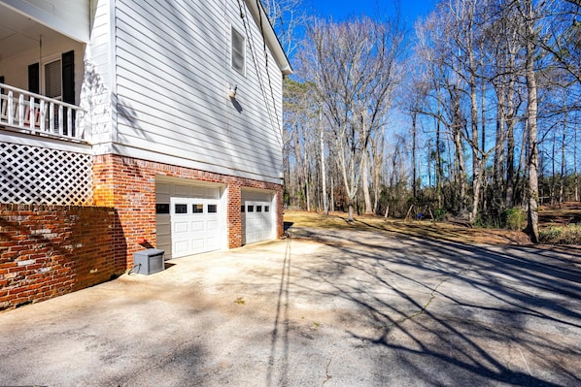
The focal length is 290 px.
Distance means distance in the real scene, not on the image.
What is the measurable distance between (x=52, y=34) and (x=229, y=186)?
5.23 metres

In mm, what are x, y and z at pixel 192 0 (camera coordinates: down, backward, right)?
(-5175, -8010, -2611)

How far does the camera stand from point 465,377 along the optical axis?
2.48 metres

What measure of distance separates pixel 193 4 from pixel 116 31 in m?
3.07

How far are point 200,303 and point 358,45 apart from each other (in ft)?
53.7

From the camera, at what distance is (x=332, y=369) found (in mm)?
2590

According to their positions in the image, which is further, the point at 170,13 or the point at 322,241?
the point at 322,241

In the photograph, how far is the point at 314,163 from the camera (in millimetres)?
34029

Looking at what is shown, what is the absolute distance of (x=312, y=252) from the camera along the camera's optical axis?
8.63m

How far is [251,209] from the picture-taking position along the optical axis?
1071cm

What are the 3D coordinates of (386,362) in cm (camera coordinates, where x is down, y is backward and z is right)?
(160, -272, 90)

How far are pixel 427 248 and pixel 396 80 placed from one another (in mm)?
12037

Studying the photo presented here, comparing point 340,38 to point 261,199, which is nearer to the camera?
point 261,199

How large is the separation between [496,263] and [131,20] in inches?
399

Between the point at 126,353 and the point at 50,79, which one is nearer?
the point at 126,353

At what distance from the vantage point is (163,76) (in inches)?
270

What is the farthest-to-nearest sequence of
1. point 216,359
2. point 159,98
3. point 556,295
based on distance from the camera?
1. point 159,98
2. point 556,295
3. point 216,359

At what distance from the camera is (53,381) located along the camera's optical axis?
7.72ft

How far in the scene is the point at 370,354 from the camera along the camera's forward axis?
9.41 ft

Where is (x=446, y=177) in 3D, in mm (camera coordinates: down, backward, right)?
(-1504, -28326, 15237)

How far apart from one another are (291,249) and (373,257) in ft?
8.31

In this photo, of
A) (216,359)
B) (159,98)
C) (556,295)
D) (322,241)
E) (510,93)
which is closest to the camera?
(216,359)

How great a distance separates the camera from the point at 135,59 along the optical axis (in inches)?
242
